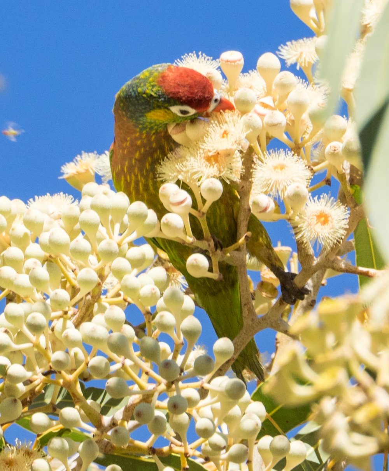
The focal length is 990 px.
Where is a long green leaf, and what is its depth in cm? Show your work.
Location: (365, 243)
Edges: (356, 185), (369, 280)
Span in pixels = √((369 − 356)² + (280 − 185)²) = 96 px
Actual span ≈ 4.8 cm
Depth = focal length × actual span ÷ span in pixels = 990 × 4.8 ÷ 96 = 49.5 cm
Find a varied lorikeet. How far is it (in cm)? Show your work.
Location: (143, 184)
Edges: (138, 75), (261, 377)
Span in pixels = √((261 − 138)² + (377 − 75)²) = 326 px
Actual span ≈ 19.9 cm
Depth = focal length × actual span ÷ span in pixels = 990 × 19.9 ÷ 326 = 60.4 cm
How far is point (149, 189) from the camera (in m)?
0.596
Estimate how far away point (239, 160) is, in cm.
47.3
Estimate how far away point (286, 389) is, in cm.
28.8
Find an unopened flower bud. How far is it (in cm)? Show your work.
Location: (231, 66)
Edges: (231, 51), (232, 91)
Span in pixels = √((232 − 231)² + (91 − 51)²) = 40 px
Actual span ≈ 2.1 cm
Depth = focal length × actual span ÷ span in pixels = 990 × 2.1 ÷ 40 = 52.0 cm
